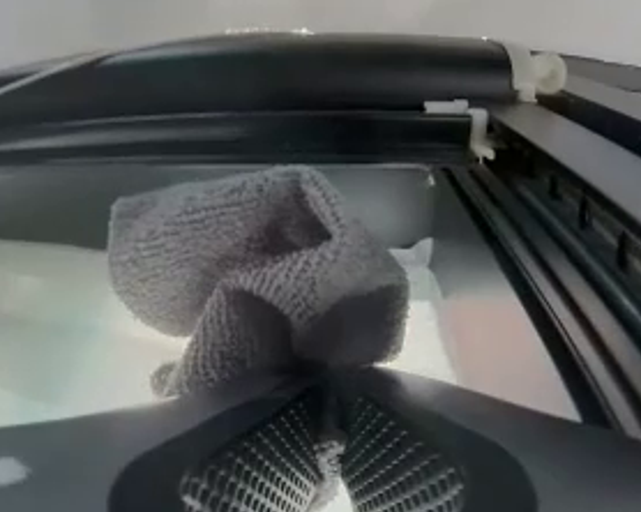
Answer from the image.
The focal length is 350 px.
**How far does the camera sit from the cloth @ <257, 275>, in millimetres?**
Looks like 98 mm.

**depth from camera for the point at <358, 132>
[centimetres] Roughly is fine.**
Around 12 cm.

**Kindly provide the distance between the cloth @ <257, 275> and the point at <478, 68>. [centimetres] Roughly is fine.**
About 12 cm apart.

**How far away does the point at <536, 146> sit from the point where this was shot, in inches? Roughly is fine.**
About 3 in.

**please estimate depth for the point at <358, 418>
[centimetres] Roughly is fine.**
Roughly 10 cm from the viewpoint.

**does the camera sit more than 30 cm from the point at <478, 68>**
No

